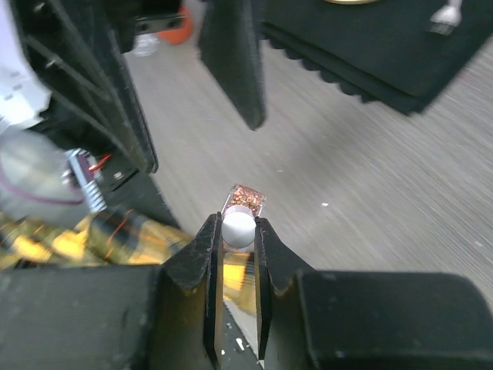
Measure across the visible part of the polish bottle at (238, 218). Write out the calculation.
Real size ~ 1.4 cm
Endpoints: (223, 215), (254, 223)
Size in the image = sqrt((254 - 223)**2 + (223 - 215)**2) = 32 px
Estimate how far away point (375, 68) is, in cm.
41.5
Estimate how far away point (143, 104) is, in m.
0.567
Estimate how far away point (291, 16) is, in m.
0.491
